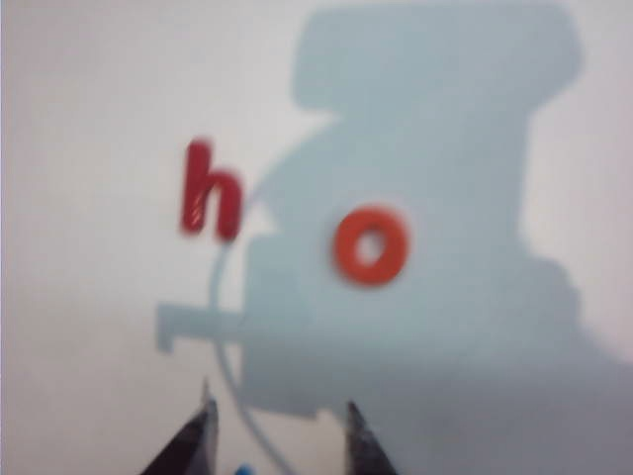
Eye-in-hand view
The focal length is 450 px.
Between point (x=130, y=367) and point (x=277, y=216), the more distant from the lens is point (x=130, y=367).
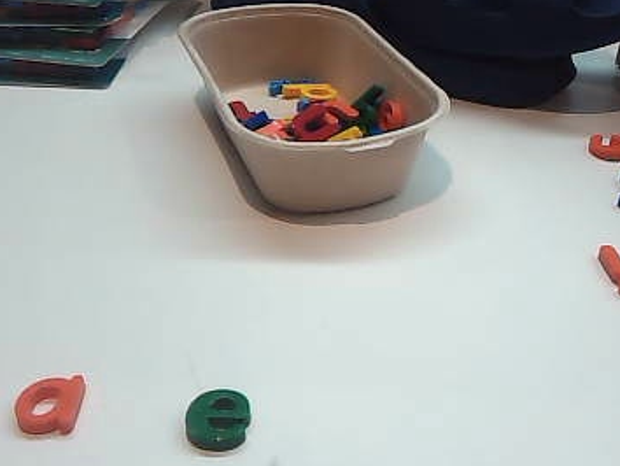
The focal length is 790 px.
Between point (x=0, y=223) and the green letter @ (x=221, y=419), the more distant from the lens is point (x=0, y=223).
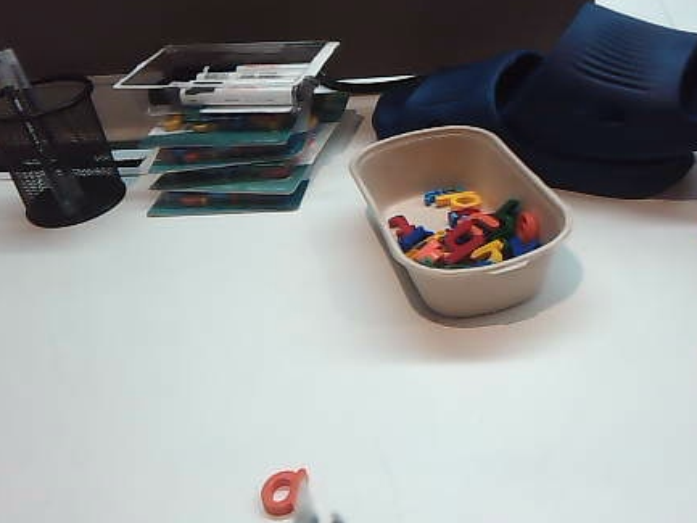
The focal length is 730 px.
Between point (x=432, y=390) and point (x=76, y=103), the more distant from the lens is point (x=76, y=103).
